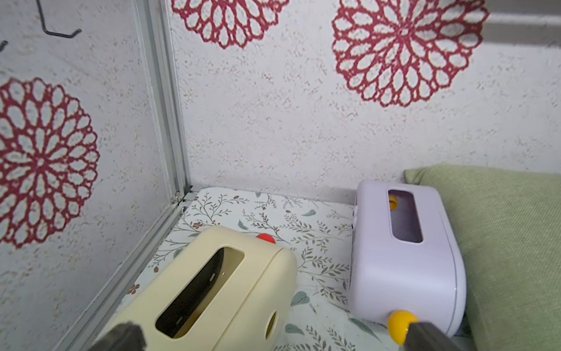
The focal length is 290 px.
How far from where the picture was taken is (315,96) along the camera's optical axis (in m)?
0.479

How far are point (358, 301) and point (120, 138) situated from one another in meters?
0.382

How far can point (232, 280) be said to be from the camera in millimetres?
258

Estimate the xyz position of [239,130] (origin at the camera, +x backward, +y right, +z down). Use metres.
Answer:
(-0.533, -0.076, -0.078)

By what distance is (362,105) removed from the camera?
472 mm

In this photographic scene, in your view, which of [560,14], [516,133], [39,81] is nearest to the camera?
[39,81]

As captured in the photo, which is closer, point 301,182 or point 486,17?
point 486,17

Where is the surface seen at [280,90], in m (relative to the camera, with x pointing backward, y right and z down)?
(-0.485, -0.001, -0.132)

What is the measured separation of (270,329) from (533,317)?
225 mm

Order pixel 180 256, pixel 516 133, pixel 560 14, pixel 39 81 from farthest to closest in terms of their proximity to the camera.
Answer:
pixel 516 133 → pixel 560 14 → pixel 39 81 → pixel 180 256

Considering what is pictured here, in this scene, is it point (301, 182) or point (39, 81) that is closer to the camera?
point (39, 81)

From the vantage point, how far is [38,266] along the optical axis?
32.9 centimetres

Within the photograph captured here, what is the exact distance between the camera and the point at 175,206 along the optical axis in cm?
56.4

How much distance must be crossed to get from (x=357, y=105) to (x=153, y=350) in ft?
1.329

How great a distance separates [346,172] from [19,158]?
1.472 feet

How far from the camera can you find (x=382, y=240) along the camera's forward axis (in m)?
0.312

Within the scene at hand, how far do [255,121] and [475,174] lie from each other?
350mm

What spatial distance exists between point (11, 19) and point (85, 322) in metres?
0.333

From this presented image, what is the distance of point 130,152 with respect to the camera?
45.6cm

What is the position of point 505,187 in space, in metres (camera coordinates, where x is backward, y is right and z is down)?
(-0.371, 0.286, 0.014)

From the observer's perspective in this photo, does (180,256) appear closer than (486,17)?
Yes

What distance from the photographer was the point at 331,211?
51.3 cm

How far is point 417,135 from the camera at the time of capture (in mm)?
478
